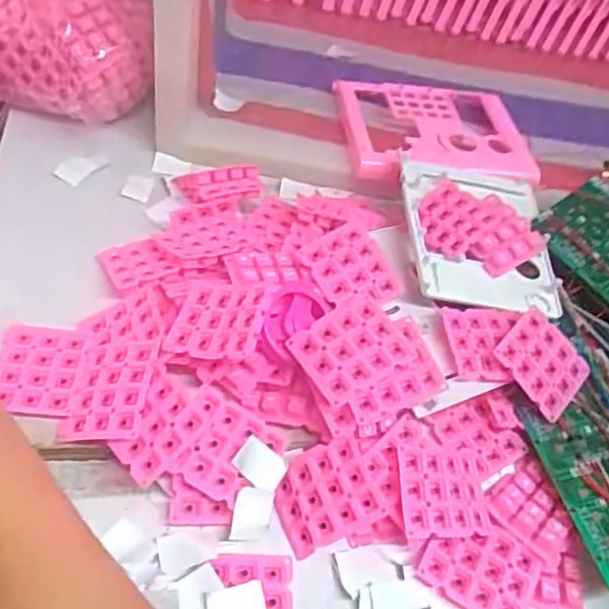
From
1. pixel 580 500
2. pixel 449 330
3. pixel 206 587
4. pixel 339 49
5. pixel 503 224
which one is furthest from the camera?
pixel 339 49

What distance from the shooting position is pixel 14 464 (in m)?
0.237

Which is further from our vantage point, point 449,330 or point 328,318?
point 449,330

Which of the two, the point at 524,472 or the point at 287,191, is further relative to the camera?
the point at 287,191

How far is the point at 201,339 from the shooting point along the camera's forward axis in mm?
371

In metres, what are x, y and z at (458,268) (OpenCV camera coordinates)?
(0.107, -0.025, 0.441)

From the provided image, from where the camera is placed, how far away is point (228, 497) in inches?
13.71

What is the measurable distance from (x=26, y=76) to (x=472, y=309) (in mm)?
386

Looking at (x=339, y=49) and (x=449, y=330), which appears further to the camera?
(x=339, y=49)

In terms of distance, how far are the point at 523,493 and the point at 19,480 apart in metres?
0.283

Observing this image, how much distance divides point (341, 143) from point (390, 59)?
17.1cm

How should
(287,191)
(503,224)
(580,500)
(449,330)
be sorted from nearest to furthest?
(580,500) → (449,330) → (503,224) → (287,191)

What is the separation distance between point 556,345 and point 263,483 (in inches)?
8.18

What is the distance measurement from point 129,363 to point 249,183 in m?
0.186

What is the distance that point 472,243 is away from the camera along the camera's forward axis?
1.456 ft

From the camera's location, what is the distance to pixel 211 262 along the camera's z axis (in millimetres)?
427

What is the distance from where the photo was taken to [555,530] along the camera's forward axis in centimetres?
36.4

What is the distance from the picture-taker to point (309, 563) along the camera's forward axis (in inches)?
13.61

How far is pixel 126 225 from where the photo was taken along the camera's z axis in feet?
1.549

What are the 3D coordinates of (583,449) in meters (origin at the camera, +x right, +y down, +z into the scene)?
(0.171, 0.089, 0.387)

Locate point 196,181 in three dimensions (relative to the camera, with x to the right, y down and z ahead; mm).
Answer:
(-80, -91, 470)

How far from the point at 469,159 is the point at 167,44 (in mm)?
265

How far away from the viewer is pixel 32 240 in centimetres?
45.2
